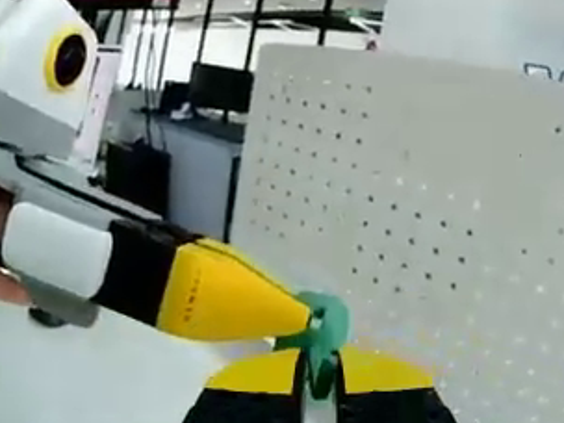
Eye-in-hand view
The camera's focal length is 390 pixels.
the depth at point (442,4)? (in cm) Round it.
Along the camera's viewing axis, point (442,4) is 221 cm out.
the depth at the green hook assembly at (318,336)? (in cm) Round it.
Along the camera's viewing axis, the green hook assembly at (318,336) is 13 cm out.
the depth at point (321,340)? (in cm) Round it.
Along the camera's viewing axis, point (321,340) is 13 cm out.
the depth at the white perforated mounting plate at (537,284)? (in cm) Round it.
Along the camera's viewing axis, the white perforated mounting plate at (537,284) is 27 cm out.
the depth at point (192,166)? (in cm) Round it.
Along the camera's viewing axis, point (192,166) is 233 cm out.
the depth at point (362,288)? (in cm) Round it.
Along the camera's viewing axis, point (362,288) is 39 cm out.
